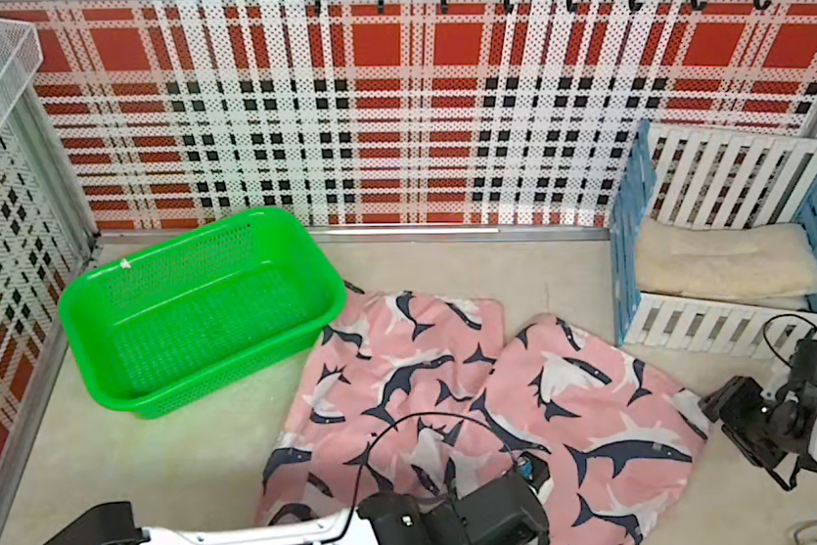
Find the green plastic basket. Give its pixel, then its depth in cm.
(171, 327), 111.0 cm
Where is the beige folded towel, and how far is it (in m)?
(696, 264), 1.100 m
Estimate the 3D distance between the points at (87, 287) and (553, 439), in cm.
70.5
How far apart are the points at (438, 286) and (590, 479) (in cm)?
38.9
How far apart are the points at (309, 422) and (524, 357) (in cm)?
32.3
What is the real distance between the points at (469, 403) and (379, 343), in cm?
18.2
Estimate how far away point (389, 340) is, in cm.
109.6
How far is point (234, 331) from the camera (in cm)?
110.6
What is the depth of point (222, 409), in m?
1.02
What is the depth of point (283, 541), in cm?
50.9
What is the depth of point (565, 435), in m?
0.98
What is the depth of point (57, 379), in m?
1.06
